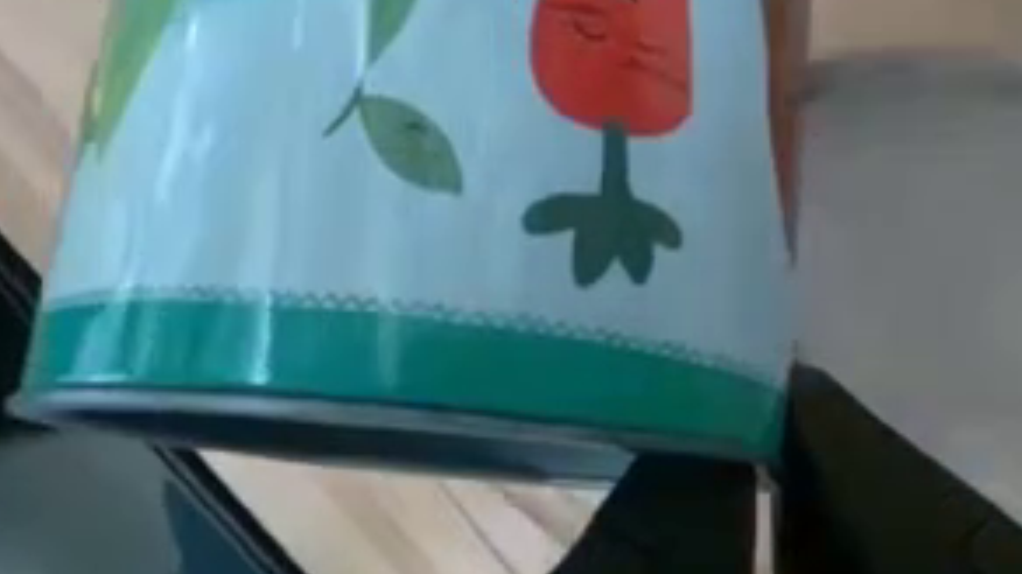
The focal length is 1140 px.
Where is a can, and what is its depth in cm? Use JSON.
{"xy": [421, 260], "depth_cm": 7.6}
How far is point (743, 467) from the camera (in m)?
0.083
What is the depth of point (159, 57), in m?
0.084
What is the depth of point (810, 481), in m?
0.083
